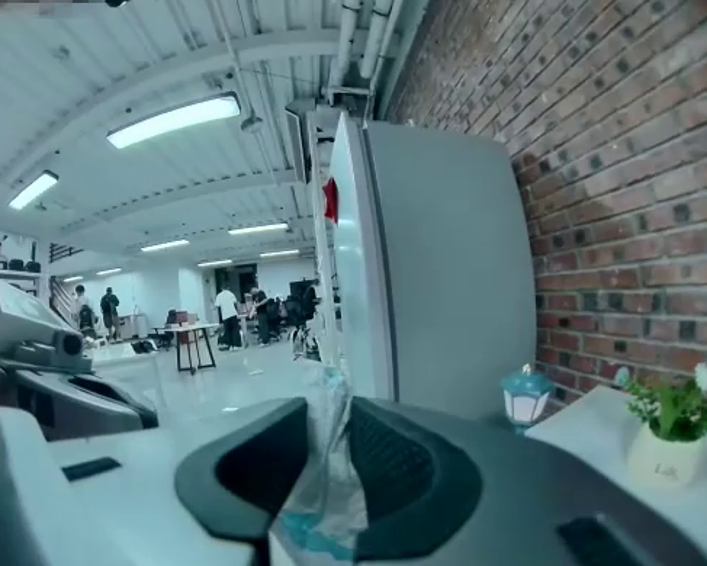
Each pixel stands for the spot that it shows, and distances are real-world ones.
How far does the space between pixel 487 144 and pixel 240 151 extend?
2732 millimetres

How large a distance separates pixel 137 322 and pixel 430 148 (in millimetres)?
5617

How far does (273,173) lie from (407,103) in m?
2.144

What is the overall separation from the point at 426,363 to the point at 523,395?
0.863 ft

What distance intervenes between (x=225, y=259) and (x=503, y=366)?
14.098 feet

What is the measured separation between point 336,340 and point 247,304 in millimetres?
3394

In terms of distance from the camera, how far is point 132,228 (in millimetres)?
3055

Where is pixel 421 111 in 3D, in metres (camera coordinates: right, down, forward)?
(0.424, -1.016, 1.112)

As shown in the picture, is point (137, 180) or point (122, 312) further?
point (122, 312)

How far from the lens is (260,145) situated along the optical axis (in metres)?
2.233

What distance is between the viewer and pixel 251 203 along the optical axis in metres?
3.413

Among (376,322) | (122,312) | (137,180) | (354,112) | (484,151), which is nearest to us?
(376,322)

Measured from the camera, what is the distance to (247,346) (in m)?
4.116

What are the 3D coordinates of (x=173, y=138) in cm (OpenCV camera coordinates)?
(-191.3, -162.7, 169.8)

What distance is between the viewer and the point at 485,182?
0.566 meters

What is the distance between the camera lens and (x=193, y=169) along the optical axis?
2312 mm

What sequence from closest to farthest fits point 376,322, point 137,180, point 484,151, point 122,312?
point 376,322, point 484,151, point 137,180, point 122,312

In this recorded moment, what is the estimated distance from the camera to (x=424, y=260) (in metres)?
0.513

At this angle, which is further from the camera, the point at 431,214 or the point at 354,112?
the point at 354,112

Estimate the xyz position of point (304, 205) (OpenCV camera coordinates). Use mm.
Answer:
(-829, -1345, 3608)

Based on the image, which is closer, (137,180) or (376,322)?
(376,322)

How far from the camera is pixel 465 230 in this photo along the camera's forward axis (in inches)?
21.26

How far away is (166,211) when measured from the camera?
293.4 cm
